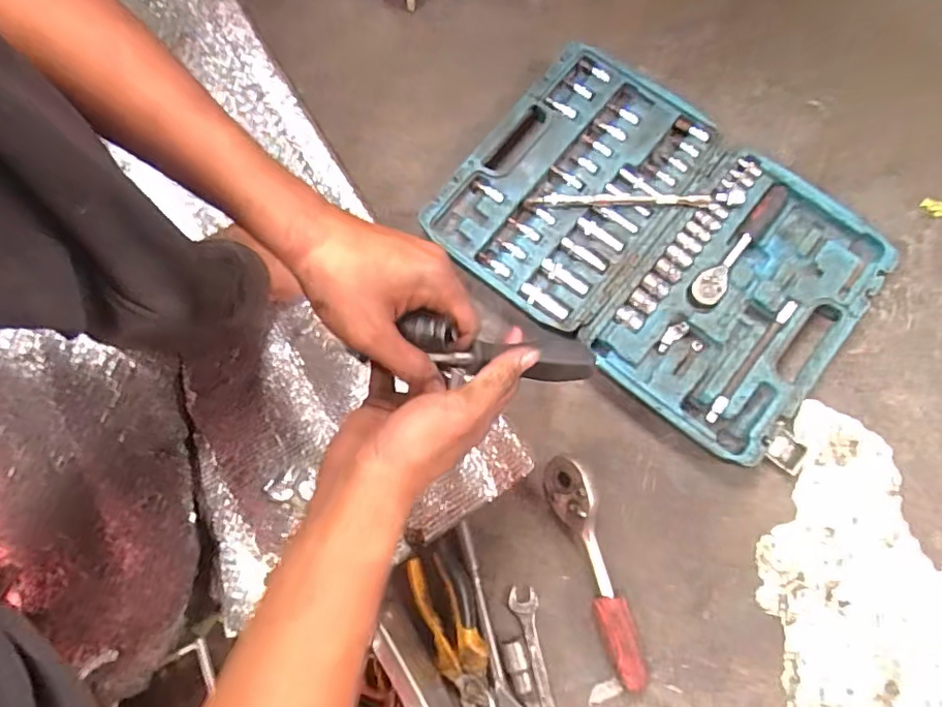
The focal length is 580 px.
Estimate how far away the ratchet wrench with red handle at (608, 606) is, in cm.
50.3
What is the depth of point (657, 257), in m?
0.57
